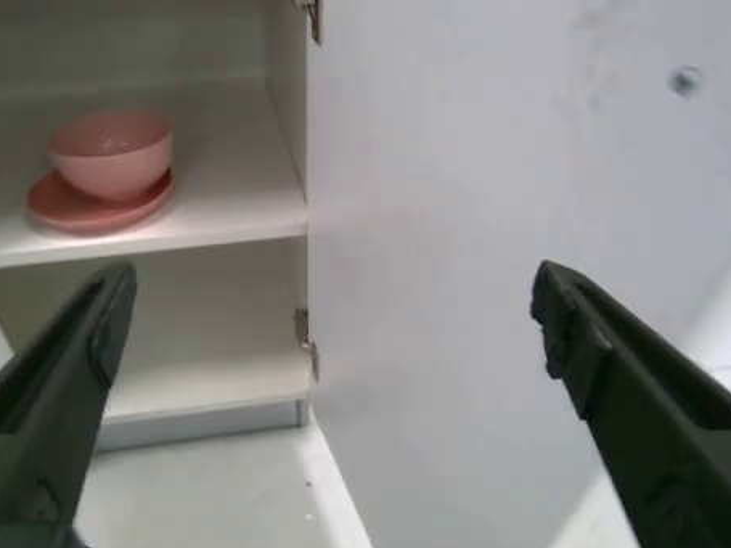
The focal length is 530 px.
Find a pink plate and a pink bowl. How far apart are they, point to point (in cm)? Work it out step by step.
Pink plate: pixel (73, 211), depth: about 58.5 cm
Pink bowl: pixel (113, 161), depth: about 55.5 cm
Gap in the image plane: about 7.4 cm
Depth gap = 58.5 - 55.5 = 3.0 cm
Distance = sqrt(gap in the image plane^2 + depth gap^2) = sqrt(7.4^2 + 3.0^2) = 8.0 cm
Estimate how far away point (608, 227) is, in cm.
20.8
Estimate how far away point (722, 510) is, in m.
0.067
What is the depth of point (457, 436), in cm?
36.7
